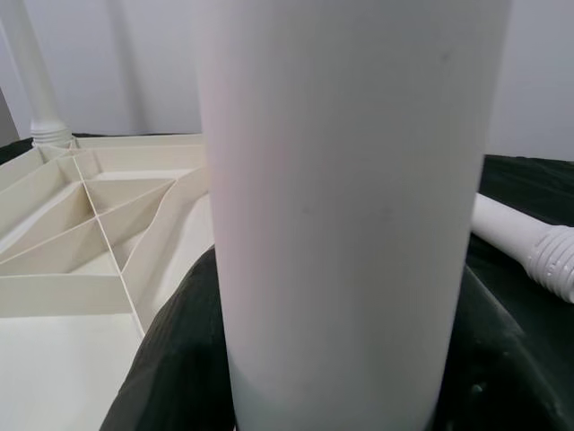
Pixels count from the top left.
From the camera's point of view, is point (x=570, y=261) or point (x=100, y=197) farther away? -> point (x=100, y=197)
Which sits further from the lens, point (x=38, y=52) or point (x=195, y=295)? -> point (x=38, y=52)
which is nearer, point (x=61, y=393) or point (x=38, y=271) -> point (x=61, y=393)
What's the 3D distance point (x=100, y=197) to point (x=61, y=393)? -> 25.1cm
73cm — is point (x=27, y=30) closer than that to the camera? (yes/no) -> yes
